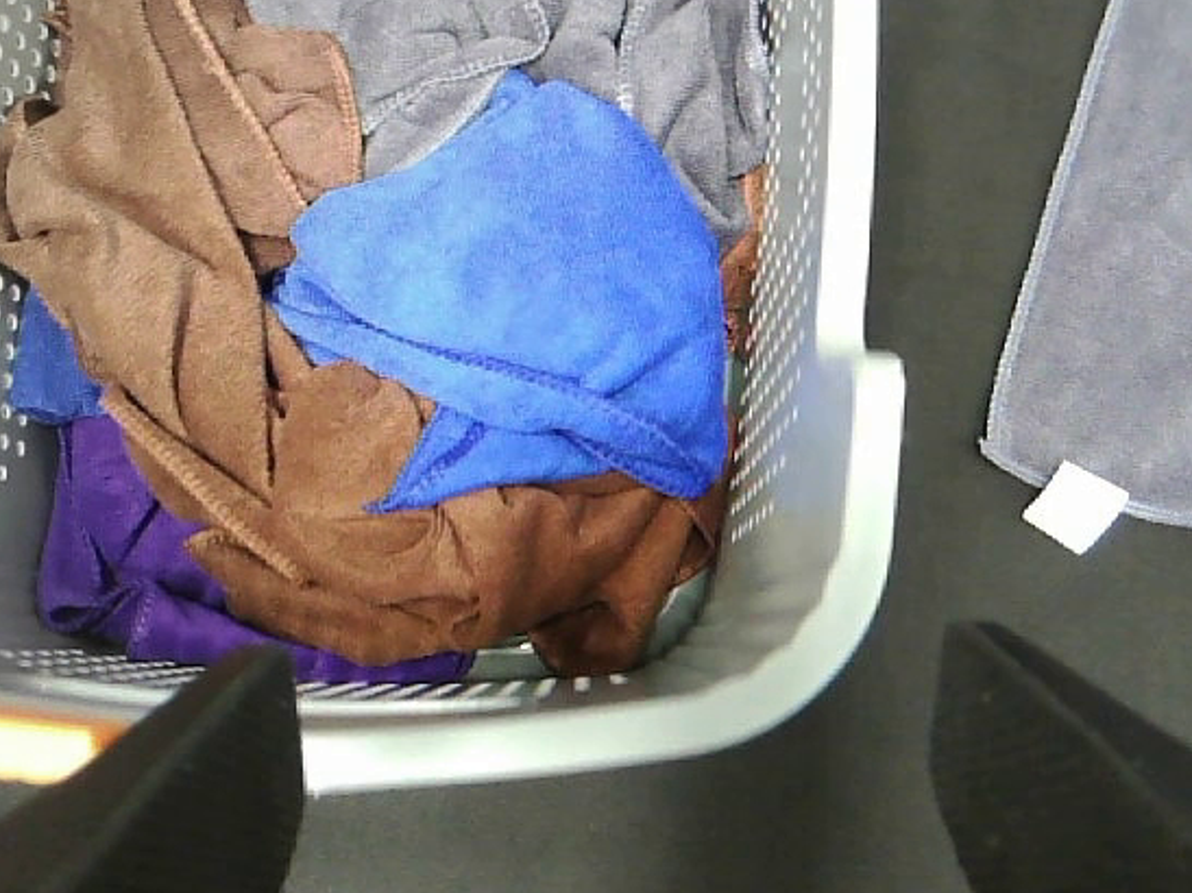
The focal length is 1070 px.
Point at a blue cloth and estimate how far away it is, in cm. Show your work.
Position in the image: (526, 277)
Endpoints: (273, 297), (719, 280)
Apparent size = sqrt((719 - 273)**2 + (297 - 280)**2) = 446 px
Physical size ~ 15.5 cm
Depth = focal length * physical size / apparent size = 1070 * 15.5 / 446 = 37.2 cm
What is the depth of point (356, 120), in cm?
37.8
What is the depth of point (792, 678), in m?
0.200
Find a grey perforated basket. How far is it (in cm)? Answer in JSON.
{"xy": [800, 571], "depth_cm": 23.1}
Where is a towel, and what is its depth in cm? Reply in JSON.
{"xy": [1156, 371], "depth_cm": 41.6}
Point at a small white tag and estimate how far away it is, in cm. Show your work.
Position in the image: (1077, 506)
Endpoints: (1046, 486), (1108, 527)
Apparent size = sqrt((1108 - 1046)**2 + (527 - 486)**2) = 74 px
Physical size ~ 2.7 cm
Depth = focal length * physical size / apparent size = 1070 * 2.7 / 74 = 39.0 cm
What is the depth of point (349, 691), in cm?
29.8
